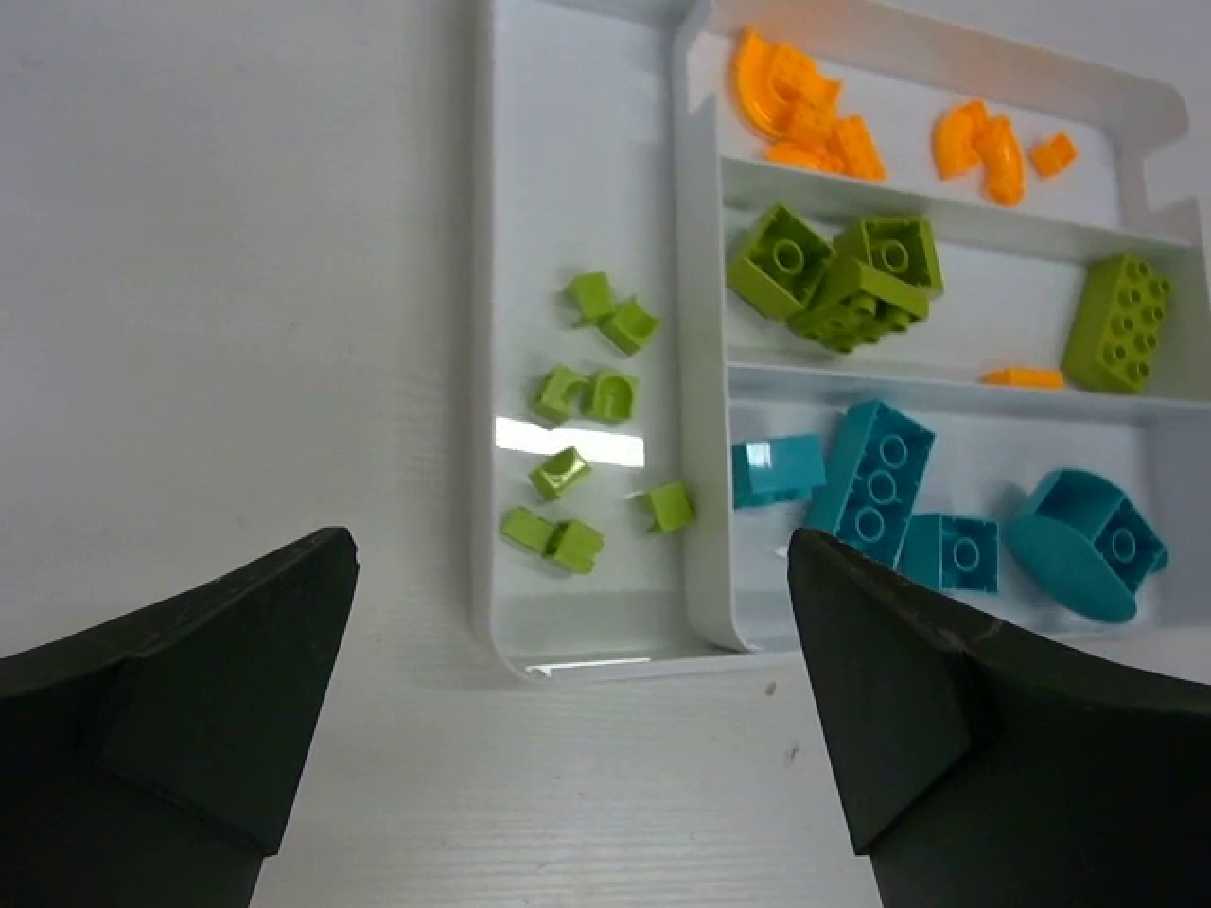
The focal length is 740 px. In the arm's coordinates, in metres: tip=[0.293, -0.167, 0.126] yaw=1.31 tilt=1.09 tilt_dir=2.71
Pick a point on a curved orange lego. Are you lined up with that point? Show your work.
Curved orange lego: pixel (956, 131)
Spot straight below the gripper: (489, 566)
Gap right in the picture ≈ 0.213 m
Gap up in the picture ≈ 0.203 m
Picture right, in the arm's axes = (cos(yaw), sin(yaw)) = (cos(1.31), sin(1.31)) = (0.258, 0.966)
Picture up, in the arm's axes = (-sin(yaw), cos(yaw)) = (-0.966, 0.258)
Move = gap right × picture right + gap up × picture up = 0.213 × (0.258, 0.966) + 0.203 × (-0.966, 0.258) = (-0.141, 0.258) m
Target = tip + move = (0.293, -0.167) + (-0.141, 0.258) = (0.152, 0.091) m
Length of the move = √((-0.141)² + 0.258²) = 0.294 m
Lined up (within 0.02 m)? 0.294 ≥ 0.02, so no
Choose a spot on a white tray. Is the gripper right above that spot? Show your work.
White tray: pixel (581, 108)
Spot straight below the gripper: (489, 566)
Gap right in the picture ≈ 0.033 m
Gap up in the picture ≈ 0.180 m
Picture right, in the arm's axes = (cos(yaw), sin(yaw)) = (cos(1.31), sin(1.31)) = (0.258, 0.966)
Picture up, in the arm's axes = (-sin(yaw), cos(yaw)) = (-0.966, 0.258)
Move = gap right × picture right + gap up × picture up = 0.033 × (0.258, 0.966) + 0.180 × (-0.966, 0.258) = (-0.165, 0.078) m
Target = tip + move = (0.293, -0.167) + (-0.165, 0.078) = (0.128, -0.089) m
Length of the move = √((-0.165)² + 0.078²) = 0.183 m
Lined up (within 0.02 m)? 0.183 ≥ 0.02, so no
